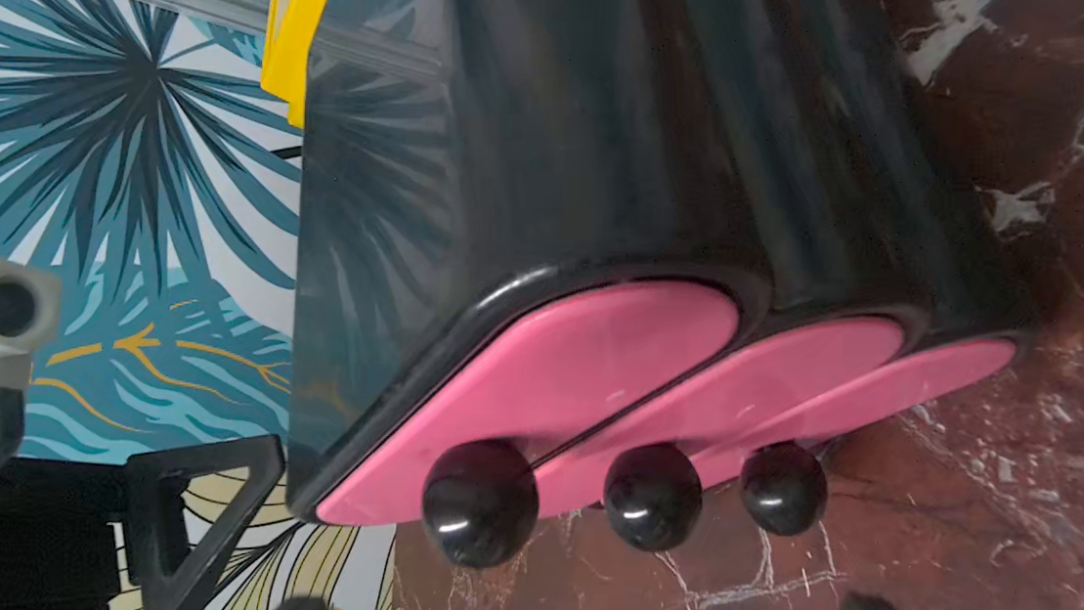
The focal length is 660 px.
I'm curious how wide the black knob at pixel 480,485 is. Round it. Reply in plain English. The span of the black knob at pixel 480,485 from edge to edge is 3 centimetres.
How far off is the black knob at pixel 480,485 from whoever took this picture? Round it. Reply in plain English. The black knob at pixel 480,485 appears at a camera distance of 16 centimetres.
